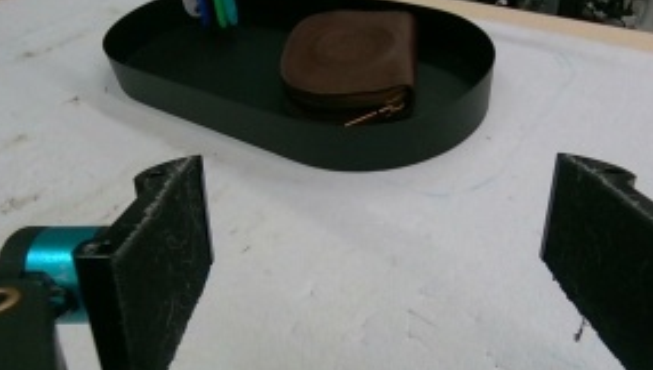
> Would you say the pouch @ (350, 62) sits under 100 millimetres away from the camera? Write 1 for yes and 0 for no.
0
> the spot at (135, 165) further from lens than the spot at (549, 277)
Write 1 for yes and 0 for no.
1
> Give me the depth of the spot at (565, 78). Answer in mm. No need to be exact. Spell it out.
Three hundred sixteen millimetres.
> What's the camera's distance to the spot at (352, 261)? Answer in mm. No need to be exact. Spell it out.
Two hundred twenty-one millimetres.
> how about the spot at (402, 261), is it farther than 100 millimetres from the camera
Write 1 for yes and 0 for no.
1
